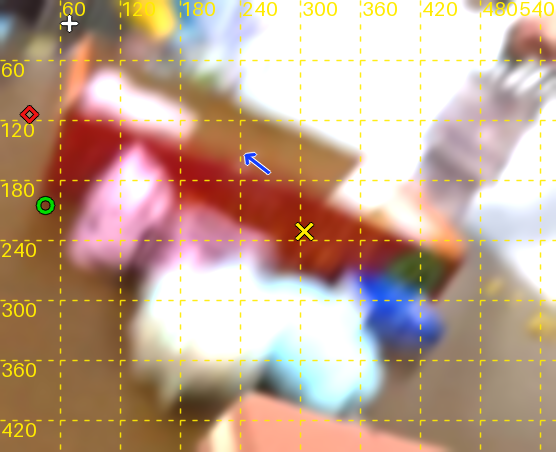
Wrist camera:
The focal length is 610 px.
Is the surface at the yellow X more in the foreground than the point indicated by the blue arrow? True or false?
true
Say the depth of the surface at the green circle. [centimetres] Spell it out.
thirty-seven centimetres
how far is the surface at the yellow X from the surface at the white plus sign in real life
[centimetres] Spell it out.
three hundred sixty-two centimetres
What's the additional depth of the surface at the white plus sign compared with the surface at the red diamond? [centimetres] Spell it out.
three hundred four centimetres
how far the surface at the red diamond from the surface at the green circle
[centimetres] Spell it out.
seventeen centimetres
